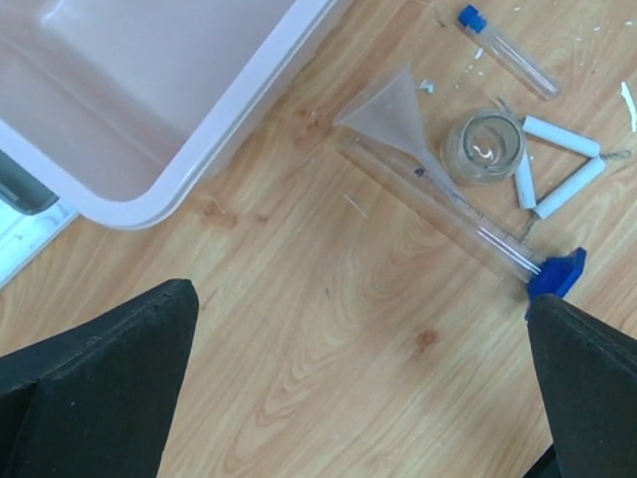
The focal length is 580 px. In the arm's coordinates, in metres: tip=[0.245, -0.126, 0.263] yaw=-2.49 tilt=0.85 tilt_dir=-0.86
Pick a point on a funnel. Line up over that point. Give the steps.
Funnel: pixel (386, 118)
Going straight down, the gripper lands at: (388, 242)
Offset right in the picture ≈ -0.001 m
Offset up in the picture ≈ 0.079 m
Picture right, in the arm's axes = (cos(yaw), sin(yaw)) = (cos(-2.49), sin(-2.49)) = (-0.795, -0.606)
Picture up, in the arm's axes = (-sin(yaw), cos(yaw)) = (0.606, -0.795)
Move = offset right × picture right + offset up × picture up = -0.001 × (-0.795, -0.606) + 0.079 × (0.606, -0.795) = (0.049, -0.062) m
Target = tip + move = (0.245, -0.126) + (0.049, -0.062) = (0.294, -0.188) m
Distance to move = √(0.049² + (-0.062)²) = 0.079 m
Lined up before the move (within 0.02 m)? 0.079 ≥ 0.02, so no
